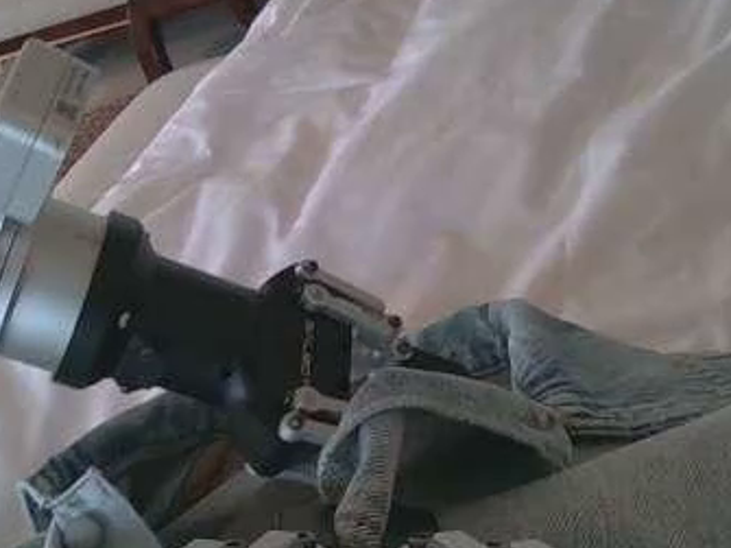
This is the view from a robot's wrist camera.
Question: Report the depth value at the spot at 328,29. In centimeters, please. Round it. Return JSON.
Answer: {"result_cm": 96}

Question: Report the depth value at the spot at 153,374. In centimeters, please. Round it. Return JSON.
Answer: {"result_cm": 33}

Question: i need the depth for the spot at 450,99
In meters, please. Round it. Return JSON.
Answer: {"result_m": 0.71}

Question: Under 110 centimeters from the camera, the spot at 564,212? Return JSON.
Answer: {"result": true}

